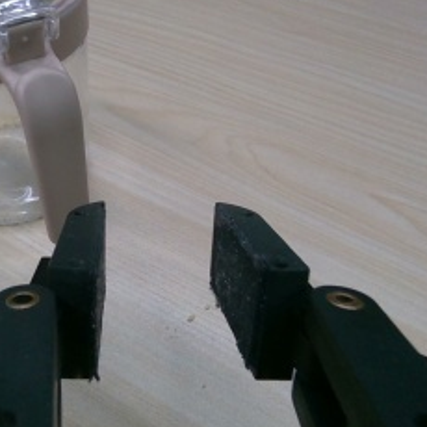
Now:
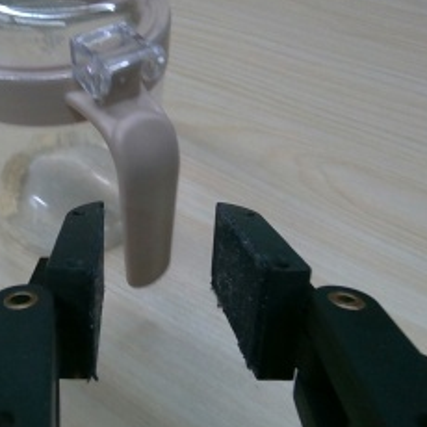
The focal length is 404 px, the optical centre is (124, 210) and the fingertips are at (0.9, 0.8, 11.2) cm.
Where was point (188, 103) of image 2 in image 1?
[132, 89]
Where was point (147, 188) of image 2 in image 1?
[52, 139]
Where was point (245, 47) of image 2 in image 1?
[190, 40]
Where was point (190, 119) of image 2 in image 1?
[132, 104]
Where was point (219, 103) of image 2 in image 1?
[161, 89]
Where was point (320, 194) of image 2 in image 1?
[246, 170]
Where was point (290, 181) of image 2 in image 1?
[220, 159]
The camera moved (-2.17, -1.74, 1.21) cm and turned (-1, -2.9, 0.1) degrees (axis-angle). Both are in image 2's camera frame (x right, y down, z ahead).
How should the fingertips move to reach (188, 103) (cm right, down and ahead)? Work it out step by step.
In image 1: (132, 89)
Lens distortion: small
Without the rotation = (132, 89) rotated by (1, 2.9, -0.1) degrees = (152, 81)
Disparity in x = 152 − 188 = -36 px
Pixels from centre = 152 − 124 = 28 px
Depth = (focal length × move right − pixels from centre × move ahead) / disparity = (404 × (-2.17) − 28 × 1.21) / (-36) = (-876.68 − 33.88) / (-36) = -910.56 / (-36) = 25.3 cm
Right of the camera = (x − centre x) × depth / focal length = (188 − 124) × 25.3 / 404 = 4.0 cm
Down from the camera = (y − centre y) × depth / focal length = (103 − 210) × 25.3 / 404 = -6.7 cm
Offset = (right, down, depth) − fingertips = (4.0, -6.7, 25.3) − (0.9, 0.8, 11.2) = (3.1, -7.5, 14.1) cm
Is that point where the fingertips would close? no
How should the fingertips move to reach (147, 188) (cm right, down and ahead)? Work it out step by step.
In image 1: (52, 139)
Lens distortion: small
Without the rotation = (52, 139) rotated by (1, 2.9, -0.1) degrees = (73, 132)
Disparity in x = 73 − 147 = -74 px
Pixels from centre = 73 − 124 = -51 px
Depth = (focal length × move right − pixels from centre × move ahead) / disparity = (404 × (-2.17) − (-51) × 1.21) / (-74) = (-876.68 − (-61.71)) / (-74) = -814.97 / (-74) = 11.0 cm
Right of the camera = (x − centre x) × depth / focal length = (147 − 124) × 11.0 / 404 = 0.6 cm
Down from the camera = (y − centre y) × depth / focal length = (188 − 210) × 11.0 / 404 = -0.6 cm
Offset = (right, down, depth) − fingertips = (0.6, -0.6, 11.0) − (0.9, 0.8, 11.2) = (-0.3, -1.4, -0.2) cm
Is that point where the fingertips would close? maybe
